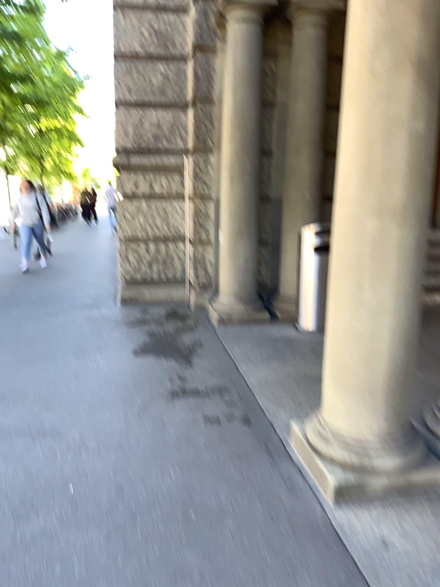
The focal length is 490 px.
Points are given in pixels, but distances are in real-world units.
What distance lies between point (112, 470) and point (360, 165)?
73.9 inches

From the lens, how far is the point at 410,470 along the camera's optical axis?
2240 mm

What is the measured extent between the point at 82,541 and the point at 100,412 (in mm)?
1186

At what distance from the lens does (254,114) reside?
4836mm

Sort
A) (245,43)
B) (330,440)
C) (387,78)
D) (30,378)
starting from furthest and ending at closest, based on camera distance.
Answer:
(245,43), (30,378), (330,440), (387,78)

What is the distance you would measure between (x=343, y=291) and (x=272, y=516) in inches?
40.7

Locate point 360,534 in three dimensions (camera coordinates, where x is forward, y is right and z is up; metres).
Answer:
(2.02, 0.57, -1.00)

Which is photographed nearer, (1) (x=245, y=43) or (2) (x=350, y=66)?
(2) (x=350, y=66)

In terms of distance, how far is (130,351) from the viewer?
431cm

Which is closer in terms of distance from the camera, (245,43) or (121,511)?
(121,511)

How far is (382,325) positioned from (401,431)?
1.80ft

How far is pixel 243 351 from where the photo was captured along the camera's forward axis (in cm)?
435

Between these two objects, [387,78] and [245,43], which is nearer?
[387,78]

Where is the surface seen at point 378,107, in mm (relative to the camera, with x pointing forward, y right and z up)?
(1999, 641, 750)

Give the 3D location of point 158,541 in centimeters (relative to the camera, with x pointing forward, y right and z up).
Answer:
(198, -25, -101)

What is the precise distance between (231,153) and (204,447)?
3.12 m

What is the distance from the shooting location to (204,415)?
3102mm

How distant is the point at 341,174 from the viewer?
7.11 feet

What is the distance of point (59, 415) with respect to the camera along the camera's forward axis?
309 centimetres

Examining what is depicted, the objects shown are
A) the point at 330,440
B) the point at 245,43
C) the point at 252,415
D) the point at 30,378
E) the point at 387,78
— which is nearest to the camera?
the point at 387,78

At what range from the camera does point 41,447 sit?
8.87ft

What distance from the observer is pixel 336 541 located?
78.1 inches

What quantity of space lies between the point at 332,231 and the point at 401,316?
479 millimetres
